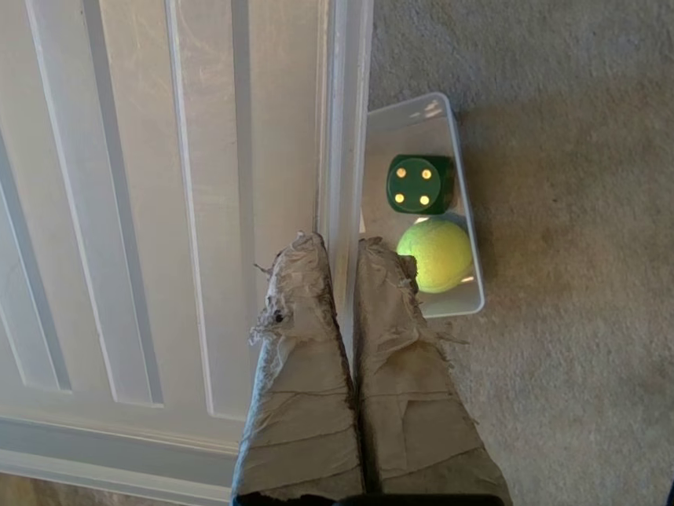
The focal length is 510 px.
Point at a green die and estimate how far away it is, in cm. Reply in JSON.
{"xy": [419, 183], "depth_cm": 43.8}
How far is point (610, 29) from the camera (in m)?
0.40
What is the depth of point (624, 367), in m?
0.44
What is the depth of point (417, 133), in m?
0.48
